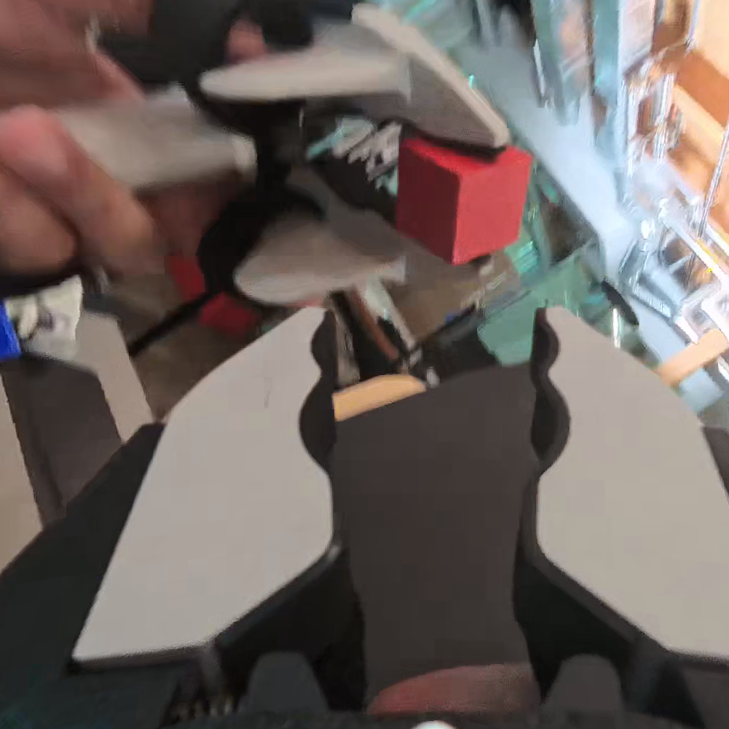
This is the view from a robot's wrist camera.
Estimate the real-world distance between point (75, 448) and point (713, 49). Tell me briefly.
Estimated: 190.6 inches.
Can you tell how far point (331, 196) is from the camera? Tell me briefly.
7.6 inches or so.
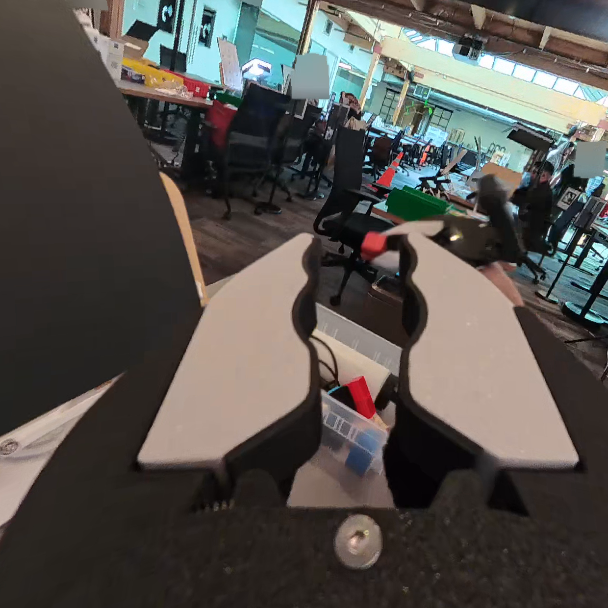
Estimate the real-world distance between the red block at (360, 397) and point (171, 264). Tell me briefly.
Estimated: 13.7 inches.
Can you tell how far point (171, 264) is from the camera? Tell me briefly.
20.4 inches or so.
